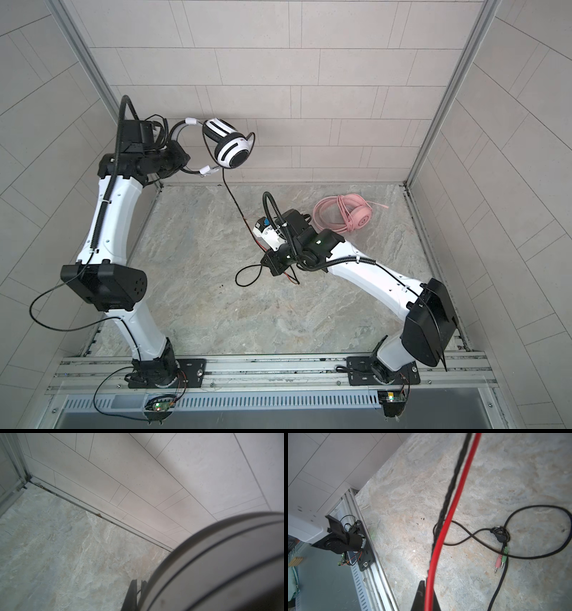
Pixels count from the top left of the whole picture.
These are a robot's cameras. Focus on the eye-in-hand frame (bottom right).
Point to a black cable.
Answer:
[450, 483]

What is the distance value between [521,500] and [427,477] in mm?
279

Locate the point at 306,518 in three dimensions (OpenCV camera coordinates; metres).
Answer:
(-0.269, -0.024, 0.226)

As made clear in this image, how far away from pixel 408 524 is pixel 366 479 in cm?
40.1

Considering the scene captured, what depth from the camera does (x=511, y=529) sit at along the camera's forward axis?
0.242m

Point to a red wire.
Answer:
(461, 483)

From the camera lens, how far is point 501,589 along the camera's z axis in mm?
224

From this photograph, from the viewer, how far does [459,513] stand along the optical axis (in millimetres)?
295

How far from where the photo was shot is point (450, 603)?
9.97 inches

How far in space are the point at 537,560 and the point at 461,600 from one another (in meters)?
0.185

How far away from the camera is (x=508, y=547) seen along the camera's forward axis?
236mm

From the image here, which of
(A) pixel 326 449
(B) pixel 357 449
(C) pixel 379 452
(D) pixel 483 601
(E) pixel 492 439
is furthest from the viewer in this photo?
(C) pixel 379 452

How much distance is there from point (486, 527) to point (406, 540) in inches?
9.55

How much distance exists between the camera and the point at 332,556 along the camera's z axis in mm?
459

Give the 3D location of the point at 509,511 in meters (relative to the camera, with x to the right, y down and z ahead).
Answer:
(0.215, -0.040, 0.251)

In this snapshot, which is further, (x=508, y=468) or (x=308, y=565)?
(x=308, y=565)

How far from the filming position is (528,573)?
0.701 feet

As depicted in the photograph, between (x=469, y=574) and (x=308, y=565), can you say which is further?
(x=308, y=565)

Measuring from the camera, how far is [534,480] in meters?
0.247
